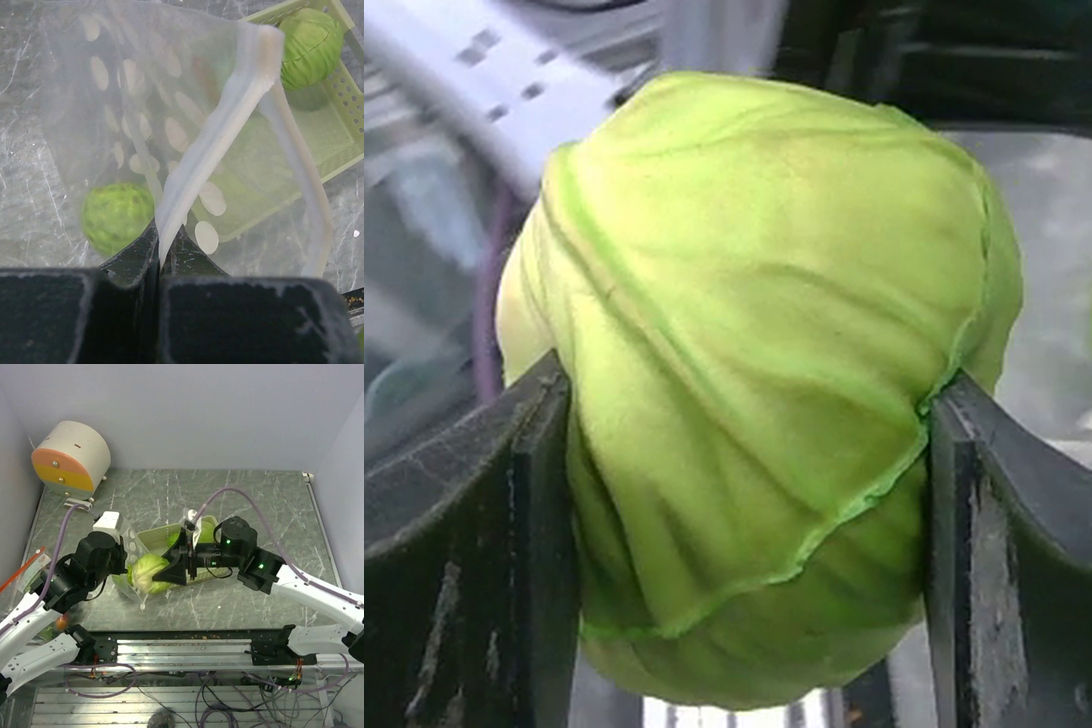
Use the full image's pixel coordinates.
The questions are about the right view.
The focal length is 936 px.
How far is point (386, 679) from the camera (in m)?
0.061
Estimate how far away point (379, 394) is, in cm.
62.9
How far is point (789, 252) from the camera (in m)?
0.118
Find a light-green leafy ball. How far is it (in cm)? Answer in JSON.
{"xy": [763, 407], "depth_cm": 11.2}
